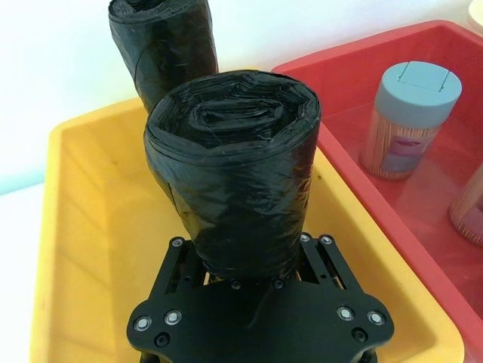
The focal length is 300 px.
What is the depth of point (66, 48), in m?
0.226
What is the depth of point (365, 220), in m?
0.159
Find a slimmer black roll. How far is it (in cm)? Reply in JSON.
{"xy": [162, 45], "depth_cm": 13.2}
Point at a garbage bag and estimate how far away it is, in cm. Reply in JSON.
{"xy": [235, 167], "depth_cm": 7.7}
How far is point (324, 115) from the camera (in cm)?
30.9
